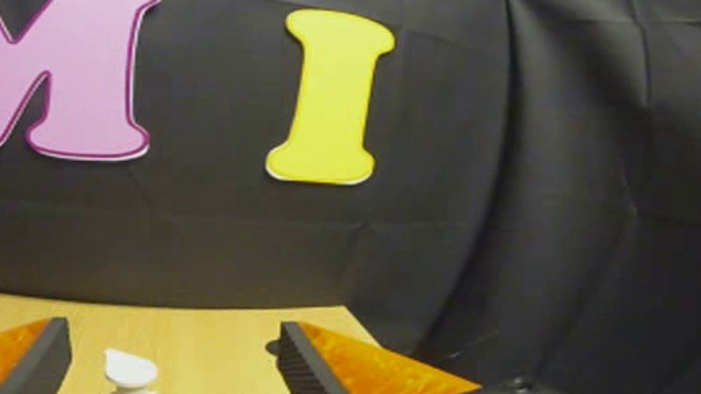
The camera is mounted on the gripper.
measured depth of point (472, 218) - 852 mm
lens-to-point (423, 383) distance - 109 mm
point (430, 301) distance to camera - 876 mm
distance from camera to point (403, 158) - 726 mm
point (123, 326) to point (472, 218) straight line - 665 mm
